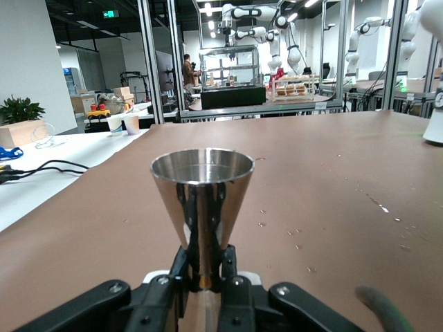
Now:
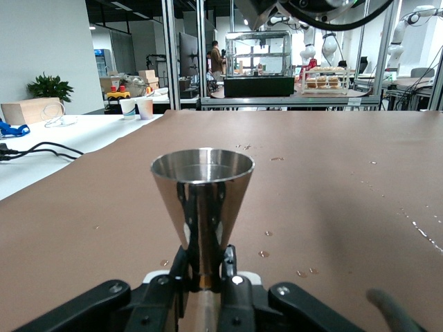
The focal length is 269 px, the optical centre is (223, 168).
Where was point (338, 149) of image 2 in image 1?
[309, 147]
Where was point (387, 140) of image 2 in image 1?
[349, 137]
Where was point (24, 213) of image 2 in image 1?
[58, 217]
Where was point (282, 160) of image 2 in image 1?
[265, 159]
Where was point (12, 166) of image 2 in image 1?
[23, 184]
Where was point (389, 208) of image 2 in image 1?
[350, 187]
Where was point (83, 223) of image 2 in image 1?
[113, 220]
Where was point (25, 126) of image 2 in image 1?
[18, 149]
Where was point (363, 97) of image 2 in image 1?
[328, 101]
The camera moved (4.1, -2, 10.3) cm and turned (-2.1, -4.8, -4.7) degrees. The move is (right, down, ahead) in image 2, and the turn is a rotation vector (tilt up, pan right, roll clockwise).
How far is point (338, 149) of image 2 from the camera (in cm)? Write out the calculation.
Same point in image 1: (309, 147)
Lens distortion: small
With the camera's turn undone = (309, 147) rotated by (2.1, 4.8, 4.7) degrees = (337, 145)
Shift in y = 145 - 149 = -4 px, too small to triangulate
Estimated depth: about 66.3 cm
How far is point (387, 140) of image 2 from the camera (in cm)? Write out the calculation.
Same point in image 1: (349, 137)
Lens distortion: small
With the camera's turn undone = (349, 137) rotated by (2.1, 4.8, 4.7) degrees = (381, 137)
Shift in x = 381 - 387 = -6 px, too small to triangulate
Estimated depth: about 73.3 cm
